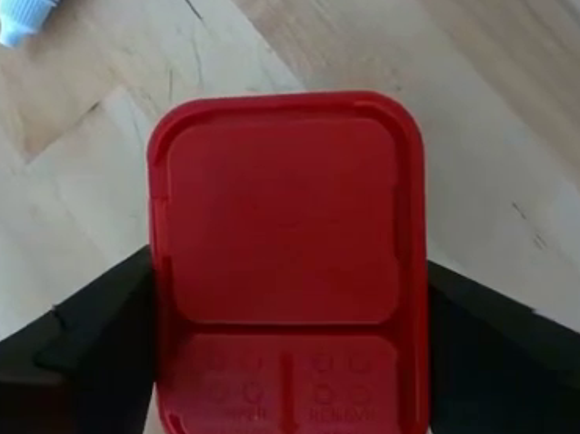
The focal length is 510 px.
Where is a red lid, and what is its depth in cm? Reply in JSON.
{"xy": [286, 232], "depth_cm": 8.5}
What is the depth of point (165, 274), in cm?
8.8
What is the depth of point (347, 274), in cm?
8.4
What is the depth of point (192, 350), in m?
0.087
